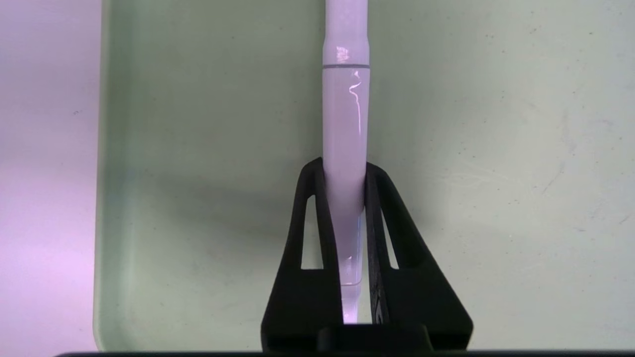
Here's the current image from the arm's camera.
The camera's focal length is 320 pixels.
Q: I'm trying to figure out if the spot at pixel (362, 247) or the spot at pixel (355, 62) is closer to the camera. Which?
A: The spot at pixel (355, 62).
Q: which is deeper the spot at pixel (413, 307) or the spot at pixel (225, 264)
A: The spot at pixel (225, 264).
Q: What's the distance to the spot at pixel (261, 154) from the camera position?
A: 118 millimeters.
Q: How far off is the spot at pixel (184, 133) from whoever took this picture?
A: 118 millimeters.
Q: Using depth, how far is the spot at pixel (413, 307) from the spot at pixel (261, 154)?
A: 72 millimeters.
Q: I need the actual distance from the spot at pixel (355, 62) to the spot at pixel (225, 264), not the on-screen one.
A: 95 millimeters.
